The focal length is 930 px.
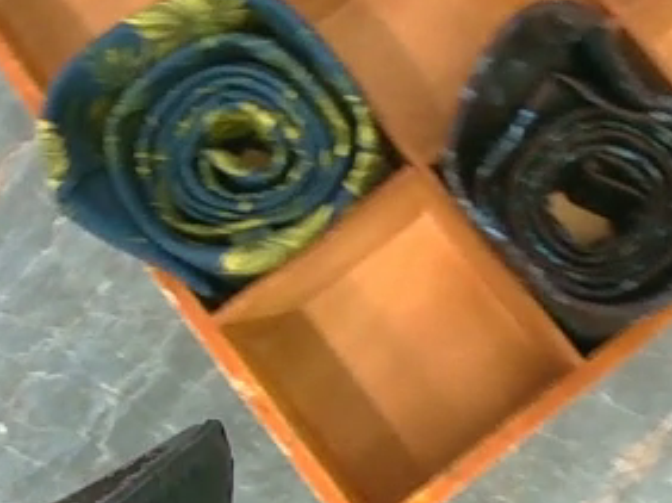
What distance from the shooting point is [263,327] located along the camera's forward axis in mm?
329

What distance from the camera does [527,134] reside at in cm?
29.0

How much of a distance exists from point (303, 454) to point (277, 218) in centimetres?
7.5

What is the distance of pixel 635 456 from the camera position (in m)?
0.314

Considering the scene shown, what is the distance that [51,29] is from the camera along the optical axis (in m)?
0.382

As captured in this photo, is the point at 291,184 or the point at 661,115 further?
the point at 291,184

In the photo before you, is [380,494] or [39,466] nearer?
[380,494]

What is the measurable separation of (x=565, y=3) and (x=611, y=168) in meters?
0.059

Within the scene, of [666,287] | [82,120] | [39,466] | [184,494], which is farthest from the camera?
[39,466]

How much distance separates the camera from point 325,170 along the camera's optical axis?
0.311 meters

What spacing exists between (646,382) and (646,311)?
7.1cm

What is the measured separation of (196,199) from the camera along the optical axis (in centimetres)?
31.8

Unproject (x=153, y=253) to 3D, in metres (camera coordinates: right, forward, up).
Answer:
(-0.054, 0.301, -0.002)

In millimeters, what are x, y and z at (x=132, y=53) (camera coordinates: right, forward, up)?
(-62, 314, 61)

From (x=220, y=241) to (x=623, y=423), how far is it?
0.152 m

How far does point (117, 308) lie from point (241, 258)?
82 mm

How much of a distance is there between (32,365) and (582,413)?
0.657 ft

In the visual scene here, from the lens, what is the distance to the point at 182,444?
13.5 centimetres

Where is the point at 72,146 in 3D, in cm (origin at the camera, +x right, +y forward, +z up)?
(-7.8, 30.3, 3.1)

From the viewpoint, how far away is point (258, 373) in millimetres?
306

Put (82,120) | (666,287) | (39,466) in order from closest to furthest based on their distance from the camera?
(666,287)
(82,120)
(39,466)

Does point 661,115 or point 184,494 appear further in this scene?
point 661,115

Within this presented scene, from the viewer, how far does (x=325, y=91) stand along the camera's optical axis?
0.313 metres
